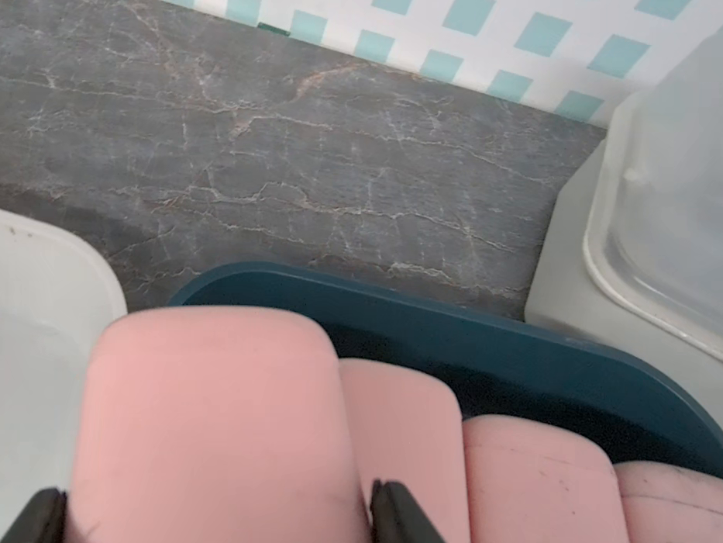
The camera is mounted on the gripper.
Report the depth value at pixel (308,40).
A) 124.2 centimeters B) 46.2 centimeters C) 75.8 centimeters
B
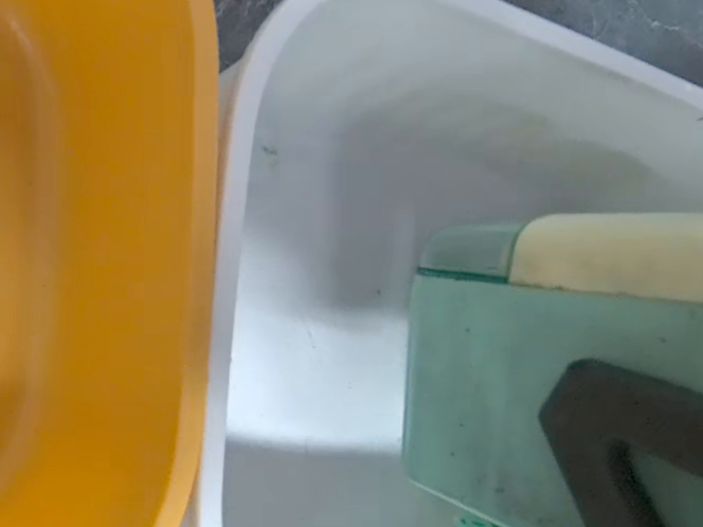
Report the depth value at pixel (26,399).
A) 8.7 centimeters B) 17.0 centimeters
B
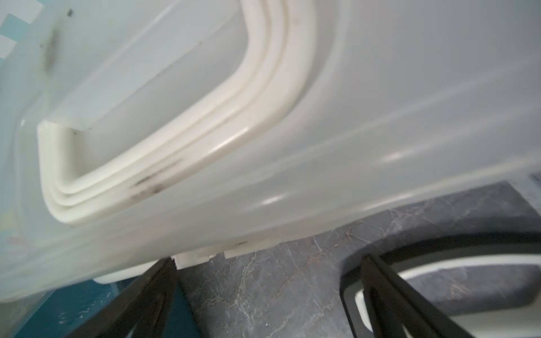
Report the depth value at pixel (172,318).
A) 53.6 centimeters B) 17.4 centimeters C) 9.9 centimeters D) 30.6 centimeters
B
